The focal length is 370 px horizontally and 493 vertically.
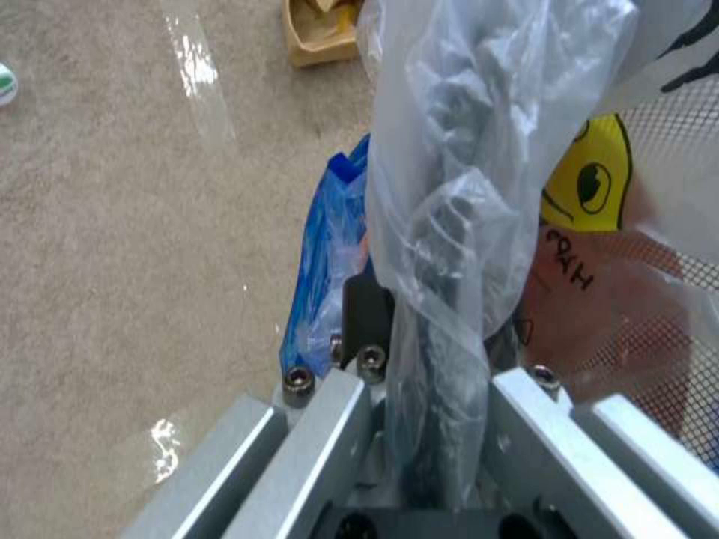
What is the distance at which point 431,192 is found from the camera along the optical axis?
0.078m

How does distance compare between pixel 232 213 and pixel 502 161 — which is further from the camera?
pixel 232 213

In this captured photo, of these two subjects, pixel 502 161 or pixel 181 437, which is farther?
pixel 181 437

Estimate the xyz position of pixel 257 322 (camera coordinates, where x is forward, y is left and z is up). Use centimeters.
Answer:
(42.2, 11.7, -4.7)

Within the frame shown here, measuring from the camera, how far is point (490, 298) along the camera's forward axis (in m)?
0.085

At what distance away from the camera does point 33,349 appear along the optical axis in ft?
1.180

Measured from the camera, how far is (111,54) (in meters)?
0.444

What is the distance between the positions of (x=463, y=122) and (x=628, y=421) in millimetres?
56

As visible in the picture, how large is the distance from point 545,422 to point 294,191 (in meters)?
0.424

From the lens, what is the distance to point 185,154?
0.443 meters

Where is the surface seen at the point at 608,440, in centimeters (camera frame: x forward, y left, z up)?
(7.3, -5.0, -2.6)

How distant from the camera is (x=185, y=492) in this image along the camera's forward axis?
63 millimetres

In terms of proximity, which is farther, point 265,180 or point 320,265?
point 265,180

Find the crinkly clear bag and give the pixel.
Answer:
[450,150]

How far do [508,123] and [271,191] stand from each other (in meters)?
0.413

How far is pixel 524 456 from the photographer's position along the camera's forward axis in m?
0.075

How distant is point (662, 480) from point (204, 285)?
42.0 centimetres

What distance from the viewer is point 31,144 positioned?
39.9 cm
